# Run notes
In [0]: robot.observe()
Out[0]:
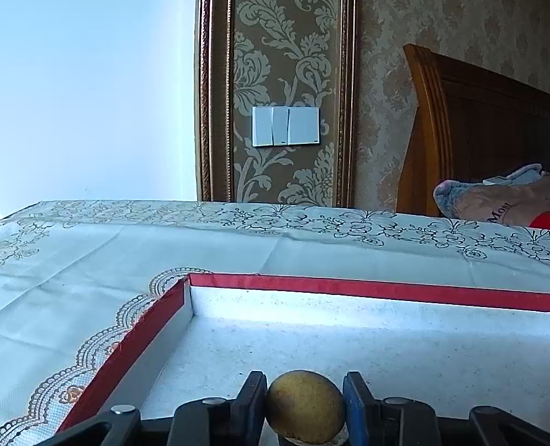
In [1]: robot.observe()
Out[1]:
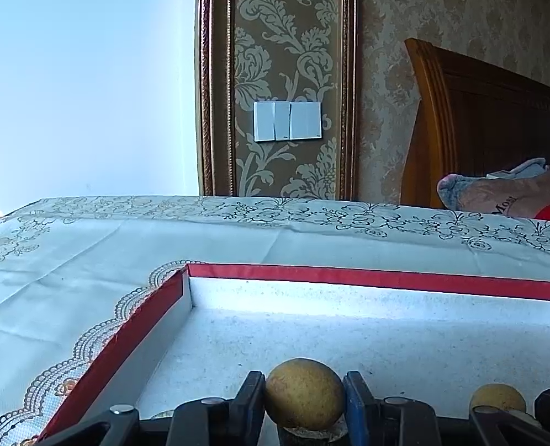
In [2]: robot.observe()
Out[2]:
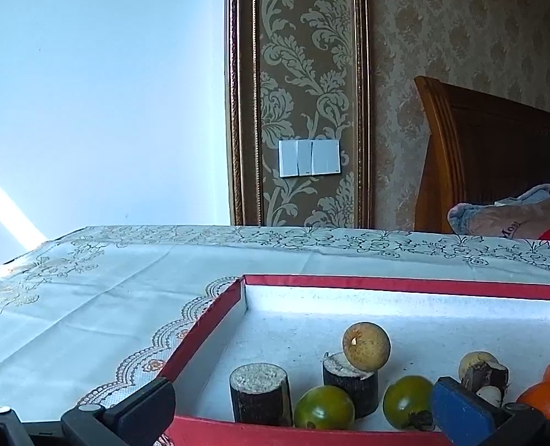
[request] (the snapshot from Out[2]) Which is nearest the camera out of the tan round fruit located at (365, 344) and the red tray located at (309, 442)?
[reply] the red tray
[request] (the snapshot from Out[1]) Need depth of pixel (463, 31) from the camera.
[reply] 1230 mm
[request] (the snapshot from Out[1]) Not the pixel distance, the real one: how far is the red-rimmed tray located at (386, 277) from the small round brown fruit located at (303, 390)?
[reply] 160 mm
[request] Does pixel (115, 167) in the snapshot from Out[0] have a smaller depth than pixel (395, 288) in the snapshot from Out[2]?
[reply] no
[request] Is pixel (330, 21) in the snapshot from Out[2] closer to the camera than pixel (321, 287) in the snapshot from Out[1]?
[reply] no
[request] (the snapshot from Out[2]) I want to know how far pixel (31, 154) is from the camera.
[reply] 793 mm
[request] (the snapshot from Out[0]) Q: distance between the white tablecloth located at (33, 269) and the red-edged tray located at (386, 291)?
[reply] 358 mm
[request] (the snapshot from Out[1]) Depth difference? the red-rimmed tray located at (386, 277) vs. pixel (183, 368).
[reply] 43 mm
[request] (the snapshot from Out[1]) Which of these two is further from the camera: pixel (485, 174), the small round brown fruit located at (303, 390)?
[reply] pixel (485, 174)
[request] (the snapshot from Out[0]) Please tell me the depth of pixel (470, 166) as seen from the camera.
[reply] 1183 mm
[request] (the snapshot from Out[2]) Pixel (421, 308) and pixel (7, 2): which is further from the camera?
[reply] pixel (7, 2)
